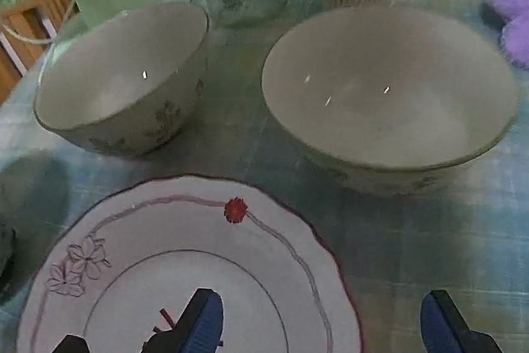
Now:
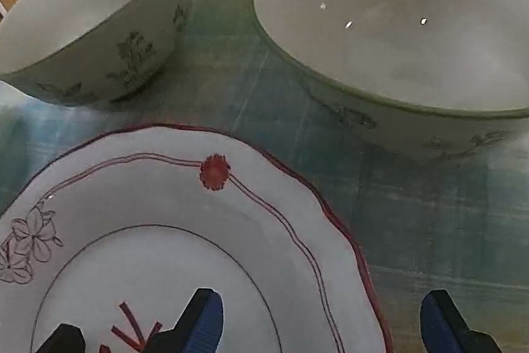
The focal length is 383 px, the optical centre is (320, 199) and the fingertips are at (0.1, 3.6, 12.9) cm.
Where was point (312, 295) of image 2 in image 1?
[308, 296]
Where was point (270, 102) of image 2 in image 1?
[271, 156]
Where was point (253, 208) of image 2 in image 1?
[264, 236]
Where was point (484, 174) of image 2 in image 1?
[436, 206]
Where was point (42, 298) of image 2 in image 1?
[91, 309]
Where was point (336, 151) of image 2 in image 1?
[321, 193]
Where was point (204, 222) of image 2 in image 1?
[226, 247]
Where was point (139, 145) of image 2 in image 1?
[174, 190]
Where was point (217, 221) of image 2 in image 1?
[236, 246]
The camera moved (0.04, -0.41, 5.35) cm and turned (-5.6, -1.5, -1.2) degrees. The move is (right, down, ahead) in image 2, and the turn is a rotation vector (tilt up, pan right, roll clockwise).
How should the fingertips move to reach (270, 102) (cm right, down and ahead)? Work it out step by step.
Same point in image 1: (271, 156)
Lens distortion: small
With the camera's turn undone = (271, 156) rotated by (5.6, 1.5, 1.2) degrees = (282, 117)
Parallax in y = 117 − 102 = 15 px
Pixels from centre = 117 − 199 = -82 px
Depth = (focal length × move down − pixels from centre × move ahead) / parallax = (383 × (-0.41) − (-82) × 5.35) / 15 = (-157.03 − (-438.7)) / 15 = 281.67 / 15 = 18.8 cm
Right of the camera = (x − centre x) × depth / focal length = (270 − 320) × 18.8 / 383 = -2.5 cm
Down from the camera = (y − centre y) × depth / focal length = (102 − 199) × 18.8 / 383 = -4.8 cm
From the fingertips = (right, down, depth) − fingertips = (-2.5, -4.8, 18.8) − (0.1, 3.6, 12.9) = (-2.6, -8.4, 5.9) cm
Between the fingers? no
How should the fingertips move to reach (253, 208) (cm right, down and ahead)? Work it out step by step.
Same point in image 1: (264, 236)
Lens distortion: small
With the camera's turn undone = (264, 236) rotated by (5.6, 1.5, 1.2) degrees = (274, 197)
Parallax in x = 274 − 253 = 21 px
Pixels from centre = 274 − 320 = -46 px
Depth = (focal length × move right − pixels from centre × move ahead) / parallax = (383 × 0.04 − (-46) × 5.35) / 21 = (15.32 − (-246.1)) / 21 = 261.42 / 21 = 12.4 cm
Right of the camera = (x − centre x) × depth / focal length = (253 − 320) × 12.4 / 383 = -2.2 cm
Down from the camera = (y − centre y) × depth / focal length = (208 − 199) × 12.4 / 383 = 0.3 cm
From the fingertips = (right, down, depth) − fingertips = (-2.2, 0.3, 12.4) − (0.1, 3.6, 12.9) = (-2.3, -3.3, -0.5) cm
Between the fingers? no
